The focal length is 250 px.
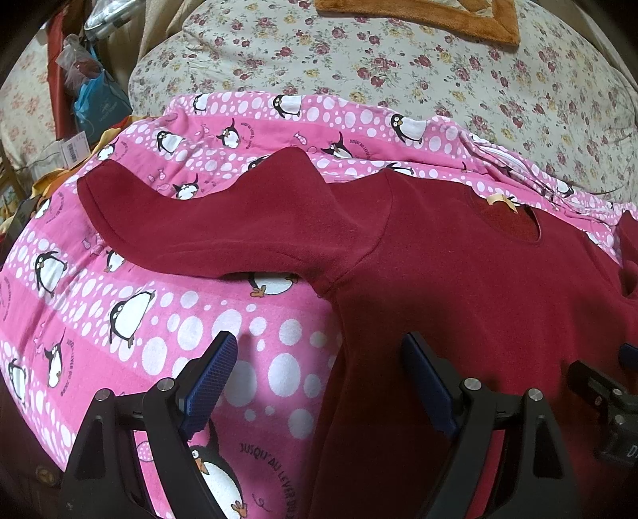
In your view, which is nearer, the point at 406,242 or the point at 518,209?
the point at 406,242

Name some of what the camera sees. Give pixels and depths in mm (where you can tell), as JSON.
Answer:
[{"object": "pink penguin-and-white-dot blanket", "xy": [132, 319], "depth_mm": 136}, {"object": "orange-brown plush mat", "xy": [419, 15]}]

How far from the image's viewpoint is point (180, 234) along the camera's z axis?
20.2 centimetres

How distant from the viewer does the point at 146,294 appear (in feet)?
0.500

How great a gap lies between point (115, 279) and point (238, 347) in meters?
0.166

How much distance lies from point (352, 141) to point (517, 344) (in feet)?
1.085

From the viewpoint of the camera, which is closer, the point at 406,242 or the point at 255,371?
the point at 255,371

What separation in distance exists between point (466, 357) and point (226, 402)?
0.426ft

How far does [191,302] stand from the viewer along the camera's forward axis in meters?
0.150

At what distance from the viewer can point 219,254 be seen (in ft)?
0.484

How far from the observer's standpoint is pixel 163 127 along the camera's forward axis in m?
0.320

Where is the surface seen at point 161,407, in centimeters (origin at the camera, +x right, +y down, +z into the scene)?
(-4.9, 4.3, 5.6)

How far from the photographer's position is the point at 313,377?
11.5cm

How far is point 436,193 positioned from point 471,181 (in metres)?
0.121

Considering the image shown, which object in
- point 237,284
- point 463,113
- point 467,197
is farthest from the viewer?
point 463,113

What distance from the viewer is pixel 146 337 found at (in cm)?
12.8

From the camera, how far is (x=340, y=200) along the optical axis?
0.711 feet

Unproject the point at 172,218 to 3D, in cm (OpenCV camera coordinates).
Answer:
(-16.3, -5.5, 23.5)
